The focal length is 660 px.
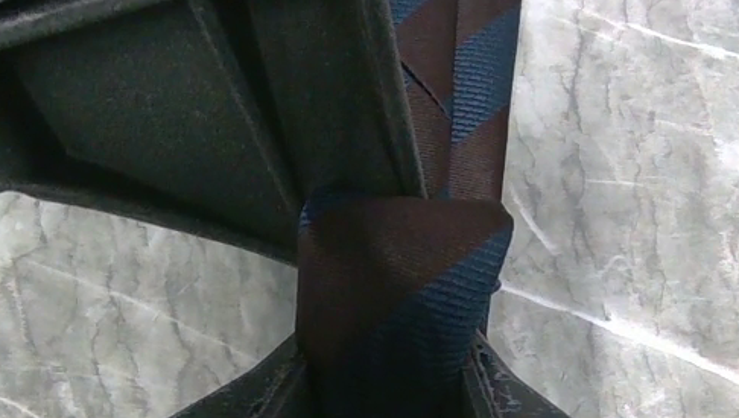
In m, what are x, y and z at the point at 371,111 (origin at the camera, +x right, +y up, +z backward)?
(0.001, 0.016, -0.111)

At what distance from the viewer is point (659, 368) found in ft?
0.480

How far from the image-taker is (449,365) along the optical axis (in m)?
0.118

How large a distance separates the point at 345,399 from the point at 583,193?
7.9cm

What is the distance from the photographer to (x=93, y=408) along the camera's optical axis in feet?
0.520

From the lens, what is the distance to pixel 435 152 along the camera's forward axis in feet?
0.511

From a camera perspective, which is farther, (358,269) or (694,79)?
(694,79)

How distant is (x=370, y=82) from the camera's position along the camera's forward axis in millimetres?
106

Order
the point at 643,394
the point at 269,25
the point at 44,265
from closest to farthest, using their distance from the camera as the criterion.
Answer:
1. the point at 269,25
2. the point at 643,394
3. the point at 44,265

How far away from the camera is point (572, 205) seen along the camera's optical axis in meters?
0.158

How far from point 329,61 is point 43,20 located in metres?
0.039

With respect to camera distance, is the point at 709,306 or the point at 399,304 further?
the point at 709,306

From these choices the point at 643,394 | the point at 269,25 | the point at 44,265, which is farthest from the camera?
the point at 44,265

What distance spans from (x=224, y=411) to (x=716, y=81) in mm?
143

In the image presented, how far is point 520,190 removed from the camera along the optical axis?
0.161 m

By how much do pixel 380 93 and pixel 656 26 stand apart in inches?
3.92

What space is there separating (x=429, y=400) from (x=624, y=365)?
0.184 ft

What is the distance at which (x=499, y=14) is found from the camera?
169 mm

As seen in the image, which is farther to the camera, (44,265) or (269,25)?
(44,265)

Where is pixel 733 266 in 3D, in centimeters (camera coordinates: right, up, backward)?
(8.7, -1.4, -15.0)

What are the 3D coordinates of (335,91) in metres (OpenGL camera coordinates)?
(-0.005, 0.019, -0.109)

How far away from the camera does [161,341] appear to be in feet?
0.528

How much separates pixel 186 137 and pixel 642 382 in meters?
0.112
